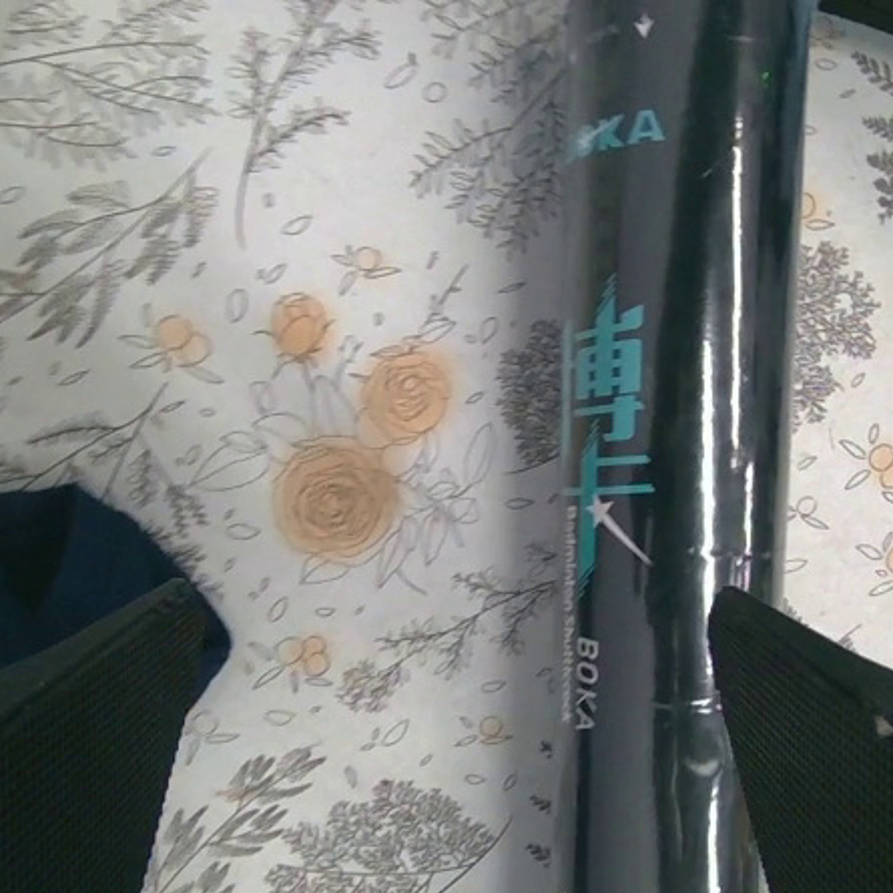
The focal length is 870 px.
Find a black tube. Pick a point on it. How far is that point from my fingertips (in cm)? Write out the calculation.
Where the fingertips would meet: pixel (457, 599), depth ≈ 14.9 cm
Black tube: pixel (687, 65), depth ≈ 21.0 cm
Forward = object depth − fingertip depth = 21.0 − 14.9 = 6.1 cm
Right of the fingertips ≈ 5.5 cm
Down from the fingertips ≈ -12.3 cm
Distance = √(forward² + right² + down²) = √(6.1² + 5.5² + (-12.3)²) = 14.8 cm
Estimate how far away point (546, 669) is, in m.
0.29
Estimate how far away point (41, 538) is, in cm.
25.3
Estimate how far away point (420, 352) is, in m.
0.28
